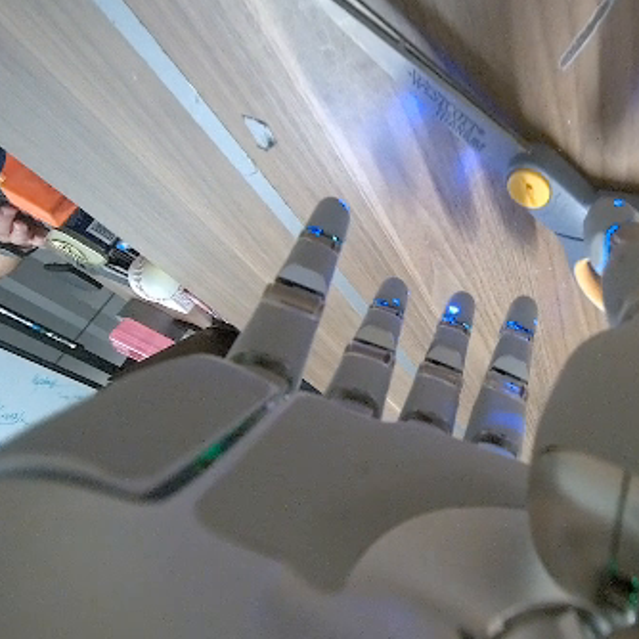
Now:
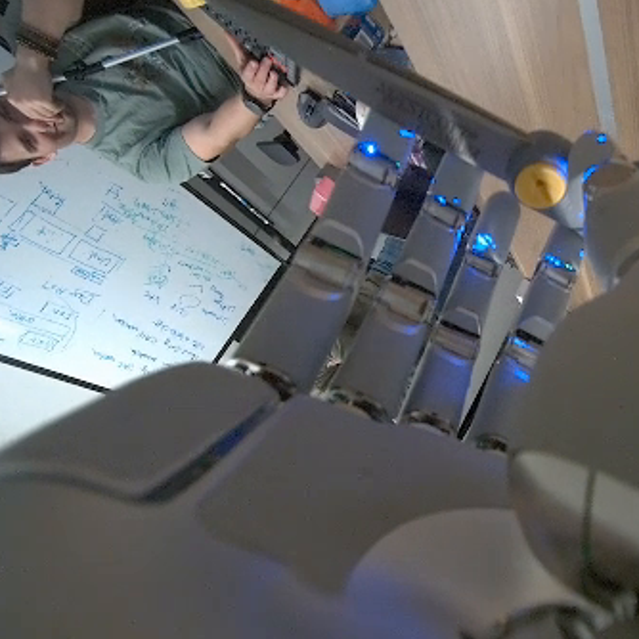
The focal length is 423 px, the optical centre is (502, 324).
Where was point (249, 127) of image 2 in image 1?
[9, 267]
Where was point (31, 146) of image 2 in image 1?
out of view
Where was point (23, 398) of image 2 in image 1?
out of view
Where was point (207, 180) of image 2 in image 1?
out of view
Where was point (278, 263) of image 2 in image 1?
[93, 390]
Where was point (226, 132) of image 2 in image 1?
out of view
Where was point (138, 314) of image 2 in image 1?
out of view
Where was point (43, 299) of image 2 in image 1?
out of view
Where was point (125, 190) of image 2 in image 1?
out of view
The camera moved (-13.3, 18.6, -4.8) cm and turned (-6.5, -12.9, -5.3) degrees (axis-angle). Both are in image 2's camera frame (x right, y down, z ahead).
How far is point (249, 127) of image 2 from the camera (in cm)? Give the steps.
Match in image 1: (9, 267)
Lens distortion: small, but non-square pixels can throw off triangulation
Depth by eye: about 117.4 cm
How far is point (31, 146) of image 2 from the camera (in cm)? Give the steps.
Match in image 1: out of view, so can't triangulate
Depth by eye: about 109.4 cm
